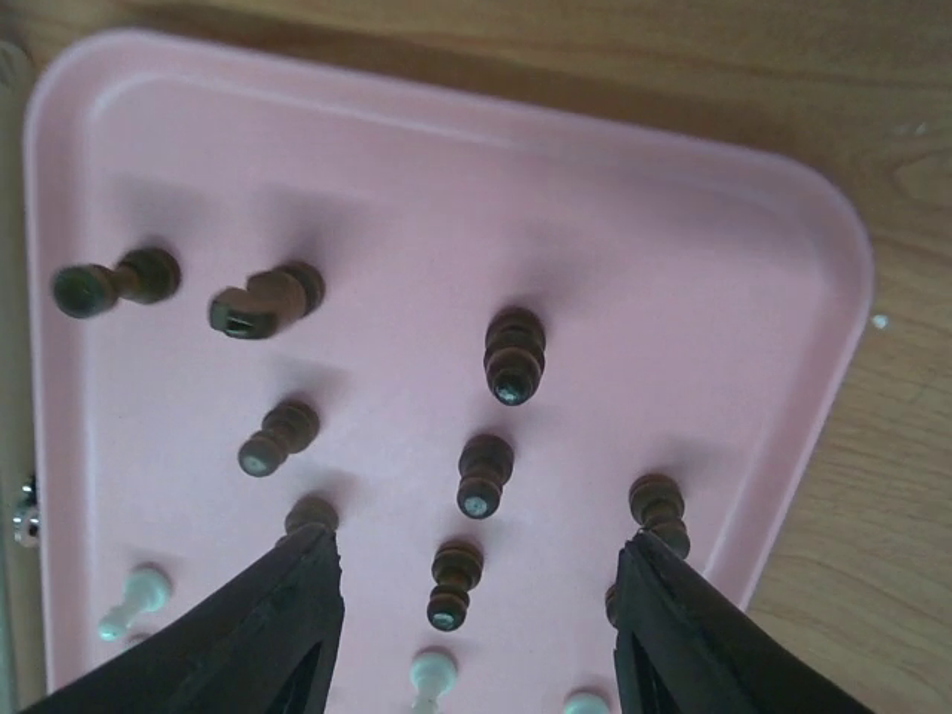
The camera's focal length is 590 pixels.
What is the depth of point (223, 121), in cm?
15.6
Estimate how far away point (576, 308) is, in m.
0.160
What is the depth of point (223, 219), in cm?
16.4
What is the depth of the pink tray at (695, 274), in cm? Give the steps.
True size ≈ 22.2 cm
Edges: (35, 353), (822, 424)
Apparent size = √((822 − 35)² + (424 − 353)²) = 790 px
Distance from the camera = focal length × true size / apparent size = 590 × 22.2 / 790 = 16.6 cm
